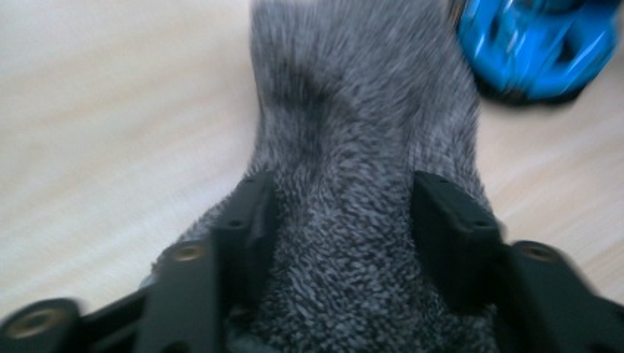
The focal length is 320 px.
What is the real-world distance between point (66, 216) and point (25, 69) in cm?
7.5

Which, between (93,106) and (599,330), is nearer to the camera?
(599,330)

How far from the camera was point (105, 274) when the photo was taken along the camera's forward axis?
11.9 cm

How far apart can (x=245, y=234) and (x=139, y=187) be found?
0.270 ft

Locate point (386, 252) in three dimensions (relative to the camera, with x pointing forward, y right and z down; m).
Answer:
(0.088, 0.020, 0.021)

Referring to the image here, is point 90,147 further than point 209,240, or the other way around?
point 90,147

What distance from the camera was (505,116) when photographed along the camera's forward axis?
0.479 feet

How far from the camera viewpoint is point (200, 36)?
0.153m

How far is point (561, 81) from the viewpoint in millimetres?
133

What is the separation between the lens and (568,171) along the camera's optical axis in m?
0.139

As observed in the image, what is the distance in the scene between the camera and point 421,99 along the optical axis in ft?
0.356

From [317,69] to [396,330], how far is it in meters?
0.078

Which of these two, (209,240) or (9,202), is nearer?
(209,240)

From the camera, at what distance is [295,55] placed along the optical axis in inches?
3.89

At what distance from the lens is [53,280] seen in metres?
0.117

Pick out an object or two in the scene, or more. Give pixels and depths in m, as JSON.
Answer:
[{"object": "cloth", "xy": [353, 183], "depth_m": 0.093}]

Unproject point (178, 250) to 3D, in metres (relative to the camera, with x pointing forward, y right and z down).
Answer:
(0.067, -0.028, 0.016)

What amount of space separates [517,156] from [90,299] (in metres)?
0.182
